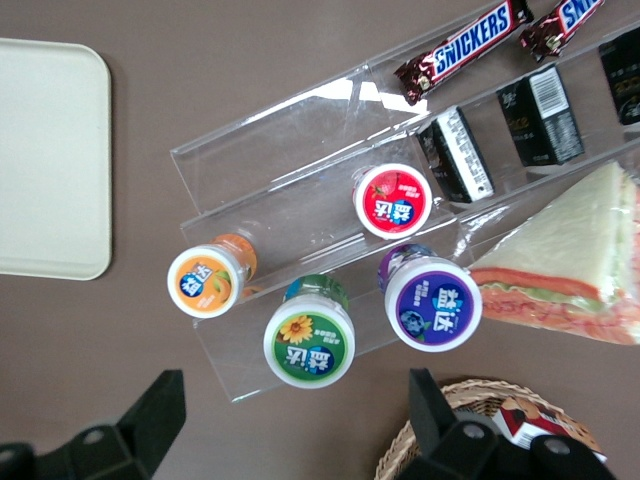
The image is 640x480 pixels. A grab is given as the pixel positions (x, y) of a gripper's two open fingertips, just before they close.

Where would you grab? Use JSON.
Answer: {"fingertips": [[254, 320], [367, 339]]}

